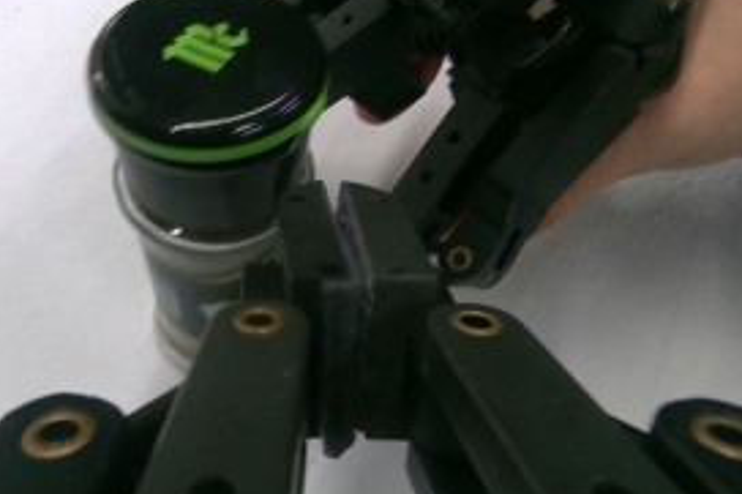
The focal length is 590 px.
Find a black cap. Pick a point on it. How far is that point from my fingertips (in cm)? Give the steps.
Where the fingertips would meet: pixel (321, 263), depth ~ 10.8 cm
Black cap: pixel (208, 55), depth ~ 9.8 cm
Ahead = object depth - fingertip depth = 9.8 - 10.8 = -1.0 cm
Right of the fingertips ~ -1.9 cm
Down from the fingertips ~ -3.4 cm
Distance = sqrt(ahead**2 + right**2 + down**2) = sqrt((-1.0)**2 + (-1.9)**2 + (-3.4)**2) = 4.0 cm
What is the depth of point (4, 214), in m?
0.207
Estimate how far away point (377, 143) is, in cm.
23.6
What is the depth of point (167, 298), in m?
0.148
